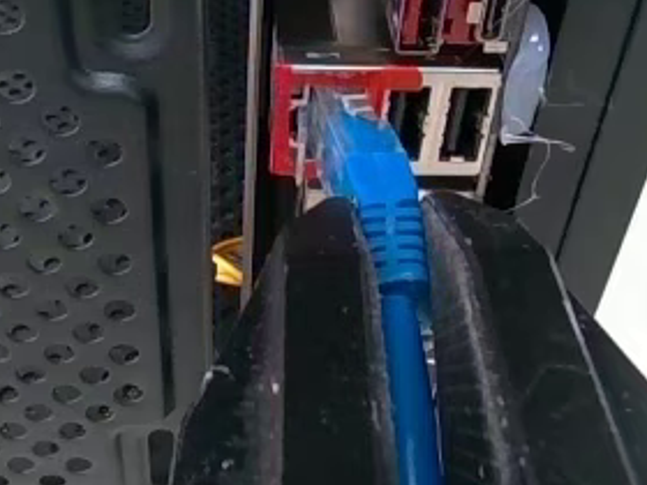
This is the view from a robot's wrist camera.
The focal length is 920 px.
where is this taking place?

at the ports of a computer case

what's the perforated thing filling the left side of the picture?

It's a dark metal panel with lots of round holes, part of the computer case.

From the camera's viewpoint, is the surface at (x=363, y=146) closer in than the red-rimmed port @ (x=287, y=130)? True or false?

True.

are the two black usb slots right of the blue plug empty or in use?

empty

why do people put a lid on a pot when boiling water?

It traps heat so the water boils faster.

